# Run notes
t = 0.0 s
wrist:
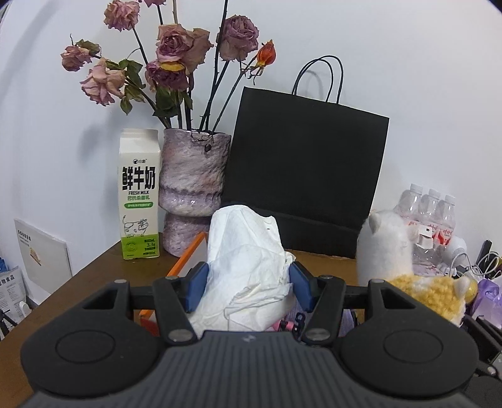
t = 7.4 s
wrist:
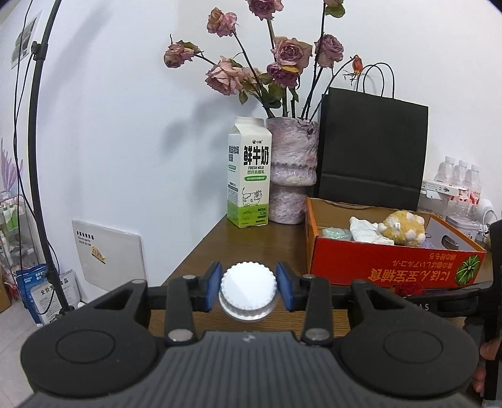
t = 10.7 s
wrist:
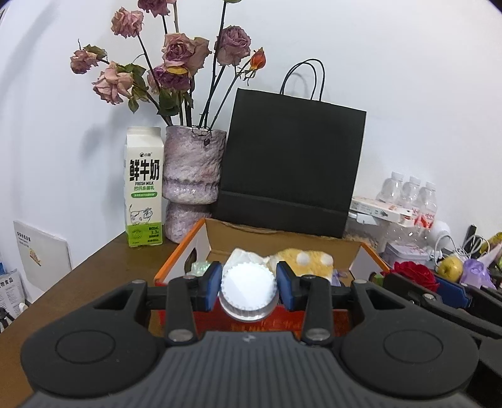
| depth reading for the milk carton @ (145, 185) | 40.5cm |
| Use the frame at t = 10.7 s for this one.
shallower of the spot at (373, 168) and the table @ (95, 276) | the table @ (95, 276) |
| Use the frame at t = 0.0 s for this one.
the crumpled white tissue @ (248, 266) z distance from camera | 14.3cm |
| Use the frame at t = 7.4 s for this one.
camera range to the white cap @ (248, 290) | 13.0cm |
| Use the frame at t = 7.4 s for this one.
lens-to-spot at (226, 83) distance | 36.8cm |
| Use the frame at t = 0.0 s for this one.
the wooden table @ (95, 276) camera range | 31.8cm |
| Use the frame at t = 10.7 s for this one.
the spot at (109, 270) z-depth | 33.2cm |
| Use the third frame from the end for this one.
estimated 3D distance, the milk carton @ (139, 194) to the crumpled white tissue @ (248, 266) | 29.5cm |
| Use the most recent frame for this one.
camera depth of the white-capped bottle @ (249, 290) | 13.0cm |
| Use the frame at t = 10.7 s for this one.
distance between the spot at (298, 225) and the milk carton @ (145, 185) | 30.1cm |
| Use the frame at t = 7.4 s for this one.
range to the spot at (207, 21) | 53.2cm |
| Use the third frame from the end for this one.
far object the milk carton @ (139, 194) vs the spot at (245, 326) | the milk carton @ (139, 194) |
